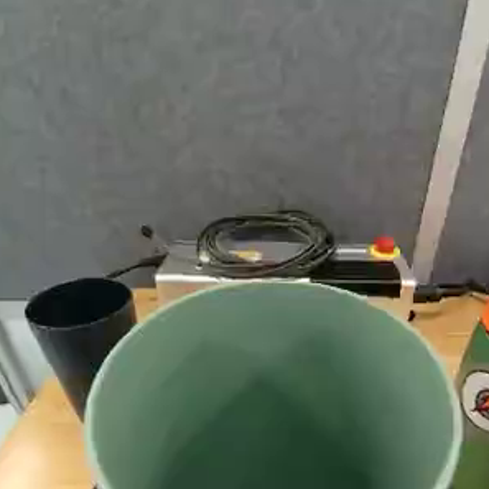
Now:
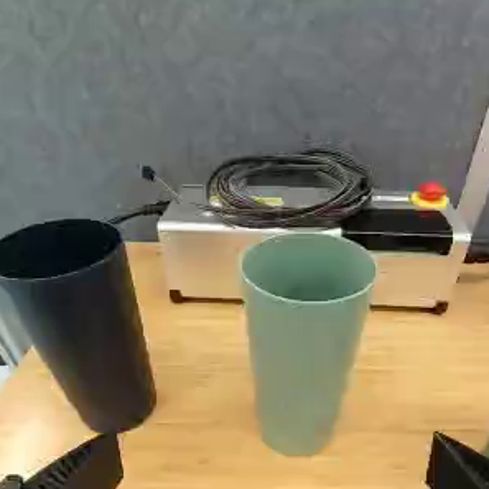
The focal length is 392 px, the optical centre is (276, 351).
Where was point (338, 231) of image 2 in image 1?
[307, 280]
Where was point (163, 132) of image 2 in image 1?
[159, 198]
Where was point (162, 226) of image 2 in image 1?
[159, 277]
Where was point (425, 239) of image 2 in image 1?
[379, 285]
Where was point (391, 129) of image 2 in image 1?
[351, 192]
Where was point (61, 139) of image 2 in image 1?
[70, 204]
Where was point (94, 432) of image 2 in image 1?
[101, 453]
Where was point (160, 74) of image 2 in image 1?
[156, 152]
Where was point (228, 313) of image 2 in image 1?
hidden
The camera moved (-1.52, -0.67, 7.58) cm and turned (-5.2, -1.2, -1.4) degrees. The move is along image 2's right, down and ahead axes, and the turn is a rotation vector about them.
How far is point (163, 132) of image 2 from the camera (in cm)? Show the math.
In image 1: (159, 198)
Lens distortion: small
Corrected for the turn = (159, 198) rotated by (5.2, 1.2, 1.4) degrees = (168, 154)
Shift in y = 154 - 132 = 22 px
Pixels from centre = 154 - 351 = -197 px
Depth = (focal length * move down - pixels from centre * move ahead) / shift = (392 * (-0.67) - (-197) * 7.58) / 22 = (-262.64 - (-1493.26)) / 22 = 1230.62 / 22 = 55.9 cm
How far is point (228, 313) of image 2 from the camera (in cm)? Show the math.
In image 1: hidden, so can't triangulate
Depth by eye: about 48.8 cm
